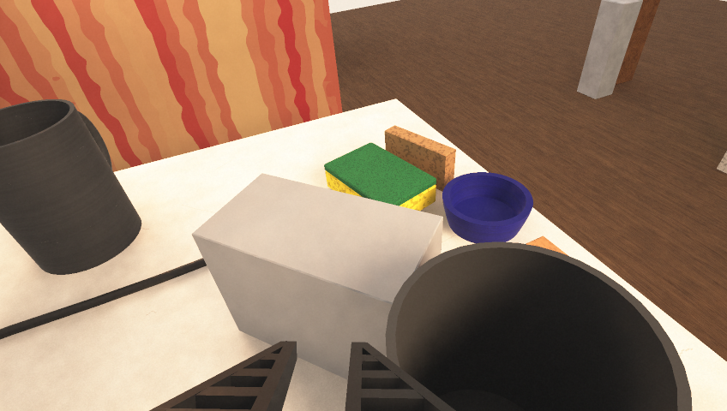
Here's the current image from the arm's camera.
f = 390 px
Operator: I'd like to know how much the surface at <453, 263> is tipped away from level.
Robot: Around 90 deg.
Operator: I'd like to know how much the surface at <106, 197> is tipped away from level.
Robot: Around 90 deg.
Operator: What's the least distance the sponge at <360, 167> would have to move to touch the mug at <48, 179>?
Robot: Around 0.17 metres.
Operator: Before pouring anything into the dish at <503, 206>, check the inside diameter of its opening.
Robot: Around 0.06 metres.
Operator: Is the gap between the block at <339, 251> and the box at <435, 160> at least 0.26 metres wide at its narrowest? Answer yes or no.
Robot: No.
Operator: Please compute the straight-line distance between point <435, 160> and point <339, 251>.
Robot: Around 0.18 metres.
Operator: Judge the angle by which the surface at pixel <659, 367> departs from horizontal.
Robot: Around 90 deg.
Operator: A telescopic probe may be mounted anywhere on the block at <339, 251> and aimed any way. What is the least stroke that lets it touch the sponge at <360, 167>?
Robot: Around 0.06 metres.
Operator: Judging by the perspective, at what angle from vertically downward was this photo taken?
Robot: Around 51 deg.
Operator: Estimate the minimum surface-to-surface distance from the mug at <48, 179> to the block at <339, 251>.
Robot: Around 0.14 metres.
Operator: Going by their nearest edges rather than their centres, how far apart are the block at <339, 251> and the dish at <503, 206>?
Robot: Around 0.07 metres.
